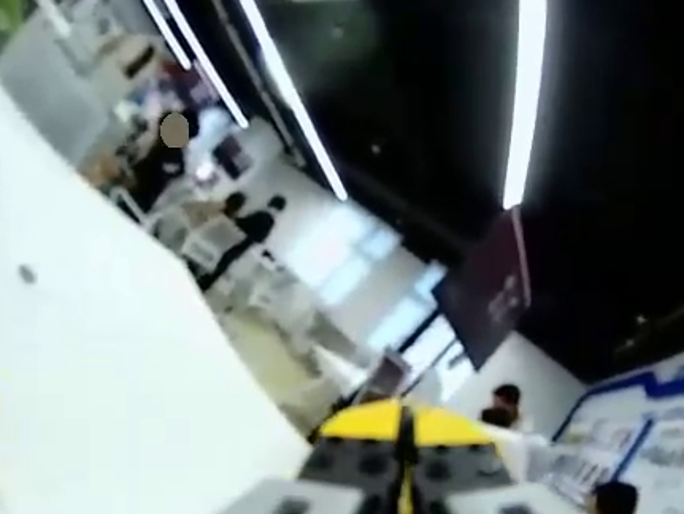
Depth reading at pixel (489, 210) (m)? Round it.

around 3.1 m

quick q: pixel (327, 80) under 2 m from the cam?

no

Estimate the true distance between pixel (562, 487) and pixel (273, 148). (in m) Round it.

around 6.3 m

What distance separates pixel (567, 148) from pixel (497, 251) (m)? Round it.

around 1.6 m

